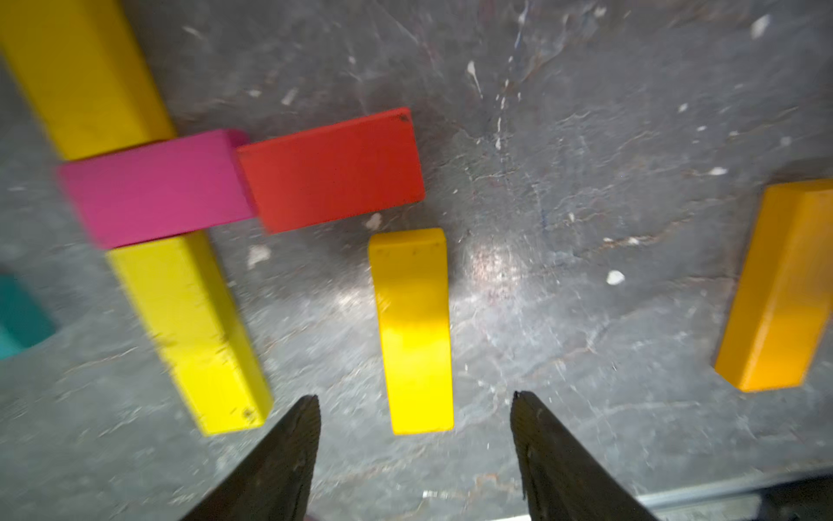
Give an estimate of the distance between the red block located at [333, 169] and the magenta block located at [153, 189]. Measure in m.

roughly 0.062 m

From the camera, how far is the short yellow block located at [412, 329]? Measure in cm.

roughly 12.1 cm

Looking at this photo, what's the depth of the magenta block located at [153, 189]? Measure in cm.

roughly 9.9 cm

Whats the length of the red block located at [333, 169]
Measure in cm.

roughly 5.9 cm

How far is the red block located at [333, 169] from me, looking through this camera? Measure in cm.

roughly 9.9 cm

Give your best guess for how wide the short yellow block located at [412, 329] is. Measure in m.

roughly 0.029 m

